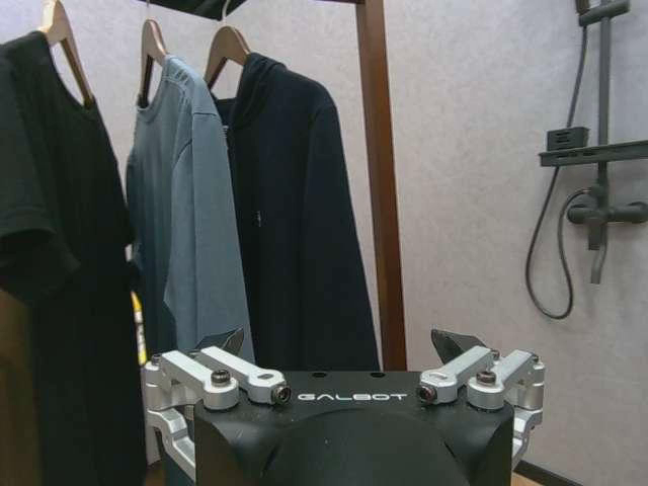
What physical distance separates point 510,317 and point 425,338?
0.374 metres

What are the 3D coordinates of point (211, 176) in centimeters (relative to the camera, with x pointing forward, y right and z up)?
(44.3, -12.1, 7.7)

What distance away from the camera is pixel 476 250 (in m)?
1.415

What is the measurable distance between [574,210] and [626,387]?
53.5cm

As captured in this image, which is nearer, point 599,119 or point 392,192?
point 392,192

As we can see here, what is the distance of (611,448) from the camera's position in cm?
118.8

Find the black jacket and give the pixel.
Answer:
[295,213]

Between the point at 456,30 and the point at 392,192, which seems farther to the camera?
the point at 456,30

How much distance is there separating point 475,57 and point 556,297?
0.829m

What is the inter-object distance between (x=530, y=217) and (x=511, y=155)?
209 mm

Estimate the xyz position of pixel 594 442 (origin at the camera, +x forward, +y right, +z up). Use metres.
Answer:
(1.219, 0.853, -0.612)

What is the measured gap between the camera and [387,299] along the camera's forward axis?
28.94 inches

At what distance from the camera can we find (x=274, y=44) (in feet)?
6.886

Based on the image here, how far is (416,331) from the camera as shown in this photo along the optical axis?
65.38 inches

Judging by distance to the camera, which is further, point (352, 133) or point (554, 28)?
point (352, 133)

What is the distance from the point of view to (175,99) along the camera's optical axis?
1.589 feet

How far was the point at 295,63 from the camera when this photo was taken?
1.977 m

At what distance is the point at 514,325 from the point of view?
1350 millimetres
